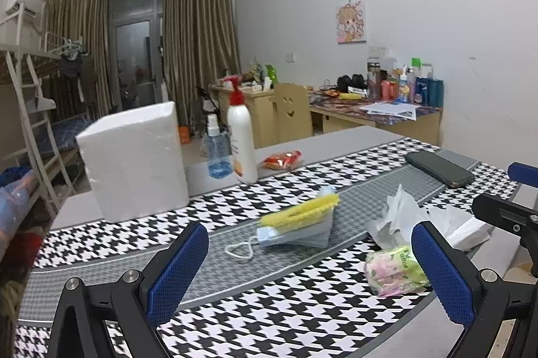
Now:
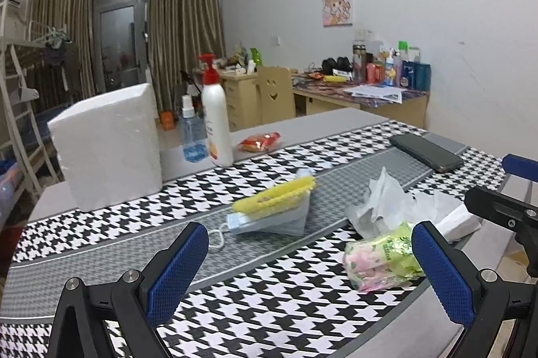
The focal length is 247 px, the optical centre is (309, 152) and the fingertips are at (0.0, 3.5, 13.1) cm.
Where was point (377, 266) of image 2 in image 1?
[395, 273]
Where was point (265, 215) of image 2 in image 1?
[292, 229]
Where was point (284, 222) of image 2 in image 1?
[309, 235]
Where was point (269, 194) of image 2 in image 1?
[296, 209]
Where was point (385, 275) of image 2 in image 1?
[402, 282]
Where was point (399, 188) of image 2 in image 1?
[415, 204]
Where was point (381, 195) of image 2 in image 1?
[398, 210]
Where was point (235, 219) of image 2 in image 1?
[264, 233]
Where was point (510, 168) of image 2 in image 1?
[516, 176]
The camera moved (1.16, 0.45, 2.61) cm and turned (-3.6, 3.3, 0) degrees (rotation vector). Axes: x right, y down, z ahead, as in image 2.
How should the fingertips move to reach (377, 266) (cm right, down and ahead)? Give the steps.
Match in image 1: (395, 273)
Lens distortion: too large to triangulate
Depth by eye ~ 19.6 cm
Right of the camera ~ 6.1 cm
Down from the camera ~ 10.1 cm
Offset = (right, down, depth) - fingertips = (6.1, 10.1, 19.6) - (0.0, 3.5, 13.1) = (6.1, 6.6, 6.5) cm
Between the fingers? no
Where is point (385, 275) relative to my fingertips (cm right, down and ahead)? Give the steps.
Match in image 1: (402, 282)
Lens distortion: too large to triangulate
Depth by eye ~ 19.8 cm
Right of the camera ~ 6.9 cm
Down from the camera ~ 11.4 cm
Offset = (right, down, depth) - fingertips = (6.9, 11.4, 19.8) - (0.0, 3.5, 13.1) = (6.9, 7.9, 6.7) cm
Between the fingers? no
